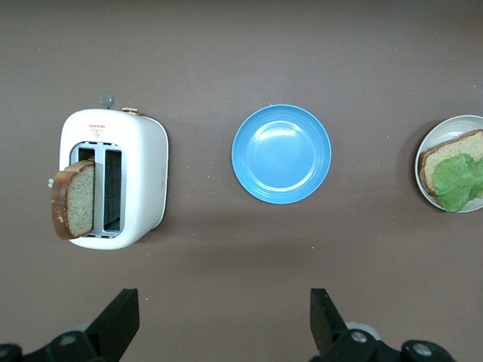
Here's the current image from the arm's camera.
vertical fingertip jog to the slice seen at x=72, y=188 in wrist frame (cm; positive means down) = -4
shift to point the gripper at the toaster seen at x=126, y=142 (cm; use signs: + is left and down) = (17, -10)
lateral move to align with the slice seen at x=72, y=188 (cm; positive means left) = 22
